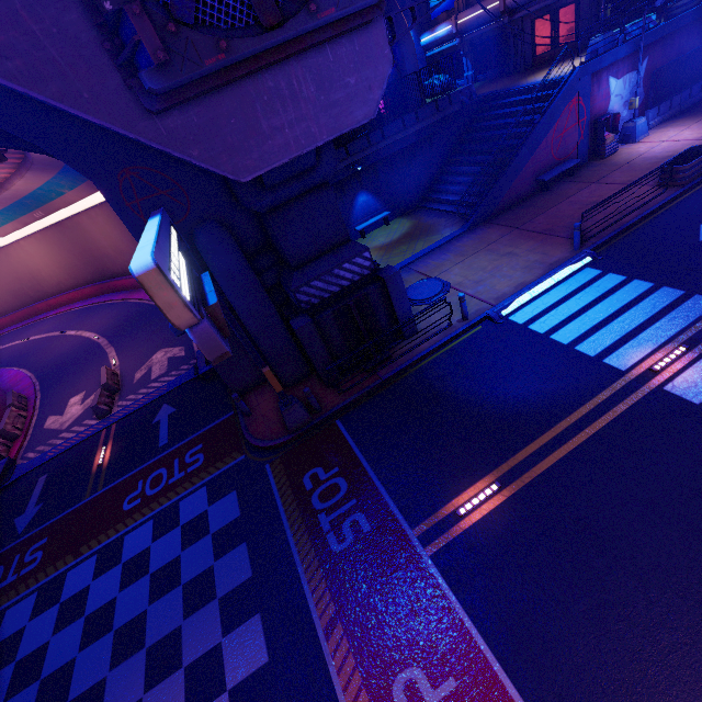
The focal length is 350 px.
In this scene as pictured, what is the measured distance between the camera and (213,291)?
17.5 ft

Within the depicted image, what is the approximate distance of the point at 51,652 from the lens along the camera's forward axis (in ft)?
28.9

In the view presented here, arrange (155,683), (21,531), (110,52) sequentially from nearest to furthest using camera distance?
(110,52) → (155,683) → (21,531)

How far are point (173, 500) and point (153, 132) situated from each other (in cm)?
1032

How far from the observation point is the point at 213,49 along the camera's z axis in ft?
16.9

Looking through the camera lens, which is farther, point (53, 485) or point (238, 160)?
point (53, 485)

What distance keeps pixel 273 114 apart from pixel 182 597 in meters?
11.1

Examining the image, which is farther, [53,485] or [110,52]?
[53,485]

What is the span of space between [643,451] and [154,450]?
15383mm

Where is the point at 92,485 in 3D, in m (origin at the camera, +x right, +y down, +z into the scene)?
(-9.85, 5.12, 13.38)

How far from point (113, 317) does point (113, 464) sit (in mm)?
21055

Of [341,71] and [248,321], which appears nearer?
[341,71]

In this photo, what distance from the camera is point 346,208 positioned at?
21.8 m

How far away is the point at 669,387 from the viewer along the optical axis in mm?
8422

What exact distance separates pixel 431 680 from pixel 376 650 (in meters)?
1.06

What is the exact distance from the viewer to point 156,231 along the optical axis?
16.2 ft

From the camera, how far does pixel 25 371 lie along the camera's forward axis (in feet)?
89.7

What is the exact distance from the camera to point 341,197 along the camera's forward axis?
21.4 m

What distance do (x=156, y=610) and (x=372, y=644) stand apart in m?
5.66

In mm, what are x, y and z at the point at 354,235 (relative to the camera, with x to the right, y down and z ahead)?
(249, -7500, 22750)

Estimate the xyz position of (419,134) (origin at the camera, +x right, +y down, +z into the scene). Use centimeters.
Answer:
(422, -1335, 2162)

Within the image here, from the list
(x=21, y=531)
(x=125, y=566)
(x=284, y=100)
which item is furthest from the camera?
(x=21, y=531)

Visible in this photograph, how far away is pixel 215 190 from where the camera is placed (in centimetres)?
1112
